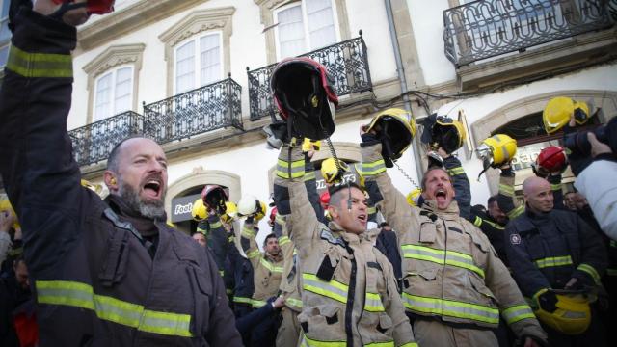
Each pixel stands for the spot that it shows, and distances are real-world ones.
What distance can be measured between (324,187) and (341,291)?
521 centimetres

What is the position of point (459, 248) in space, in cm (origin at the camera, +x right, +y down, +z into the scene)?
(121, 60, 283)

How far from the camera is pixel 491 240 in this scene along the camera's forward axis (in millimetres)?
4266

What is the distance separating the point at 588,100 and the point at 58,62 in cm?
799

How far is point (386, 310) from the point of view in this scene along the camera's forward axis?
246 cm

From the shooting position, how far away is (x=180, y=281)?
155cm

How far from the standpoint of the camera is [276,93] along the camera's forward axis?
2.43 metres

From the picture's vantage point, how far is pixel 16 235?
3.31 metres

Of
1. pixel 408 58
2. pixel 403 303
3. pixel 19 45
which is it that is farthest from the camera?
pixel 408 58

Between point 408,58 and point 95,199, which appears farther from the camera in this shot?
point 408,58

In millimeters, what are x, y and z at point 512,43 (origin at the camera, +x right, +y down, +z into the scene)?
(3969, -2524, 6871)

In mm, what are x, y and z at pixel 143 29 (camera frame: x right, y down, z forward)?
(-5328, -4644, 11375)

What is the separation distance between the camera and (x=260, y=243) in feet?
26.0

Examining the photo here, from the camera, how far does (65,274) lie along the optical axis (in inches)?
48.9

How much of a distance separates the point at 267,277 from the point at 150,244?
2.93 meters

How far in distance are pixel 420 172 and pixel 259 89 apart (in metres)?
4.44

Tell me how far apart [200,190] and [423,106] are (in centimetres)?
622

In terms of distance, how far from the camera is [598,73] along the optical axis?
6508 mm

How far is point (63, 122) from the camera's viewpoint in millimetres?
1296

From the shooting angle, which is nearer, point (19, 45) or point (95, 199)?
point (19, 45)

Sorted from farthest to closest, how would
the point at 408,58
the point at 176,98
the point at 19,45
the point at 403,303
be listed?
1. the point at 176,98
2. the point at 408,58
3. the point at 403,303
4. the point at 19,45

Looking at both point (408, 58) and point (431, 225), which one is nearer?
point (431, 225)

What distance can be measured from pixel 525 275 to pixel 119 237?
135 inches
